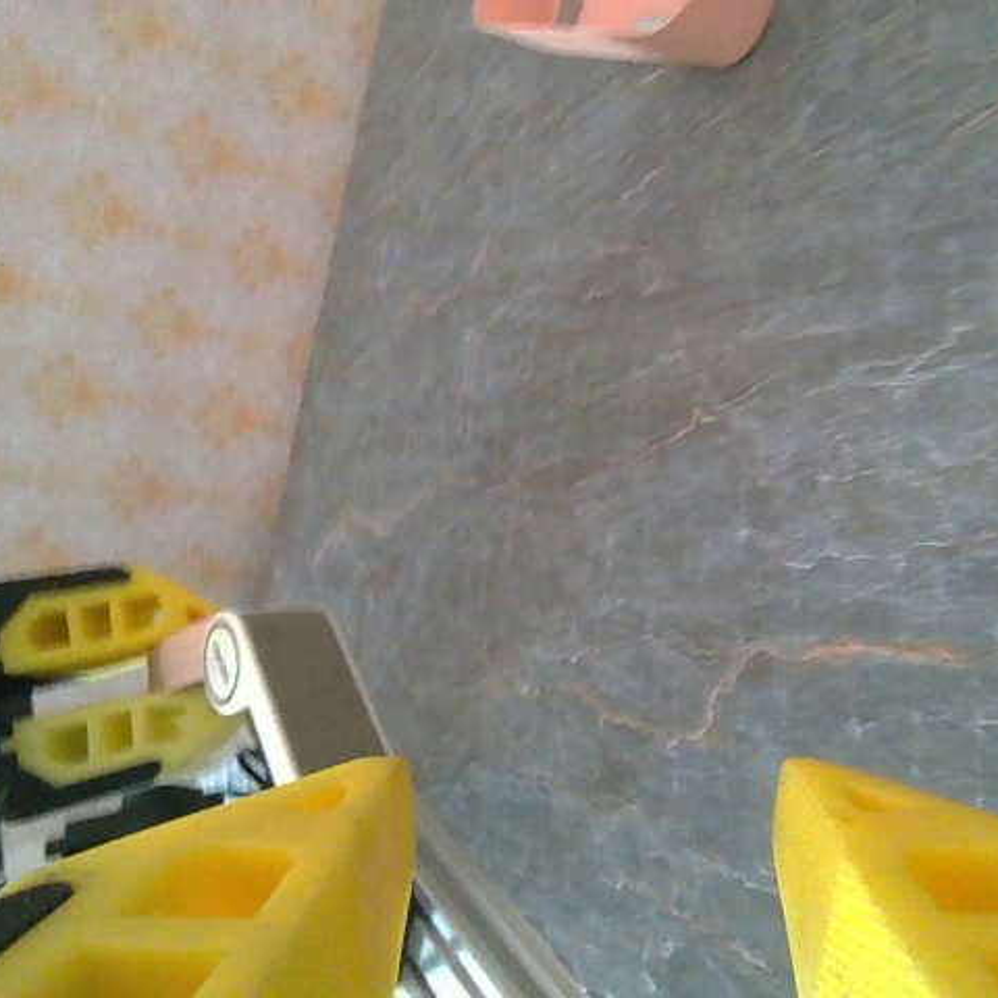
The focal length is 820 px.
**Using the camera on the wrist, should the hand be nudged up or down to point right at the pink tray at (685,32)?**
Up

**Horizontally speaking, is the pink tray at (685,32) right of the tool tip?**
Yes

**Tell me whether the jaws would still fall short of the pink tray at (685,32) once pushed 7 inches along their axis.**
Yes

